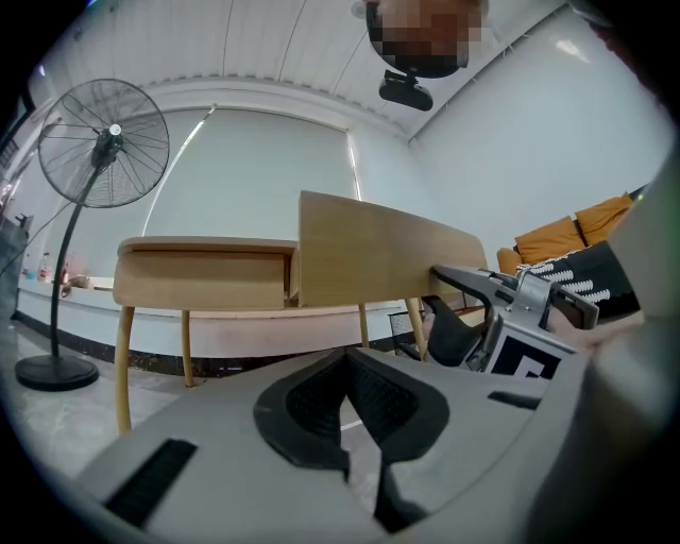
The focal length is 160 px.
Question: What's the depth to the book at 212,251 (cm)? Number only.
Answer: Not found

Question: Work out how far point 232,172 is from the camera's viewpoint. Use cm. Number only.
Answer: 104.0

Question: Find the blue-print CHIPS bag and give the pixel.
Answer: Can't see any blue-print CHIPS bag

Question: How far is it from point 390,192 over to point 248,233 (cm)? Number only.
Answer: 130.3

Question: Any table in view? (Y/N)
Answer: Y

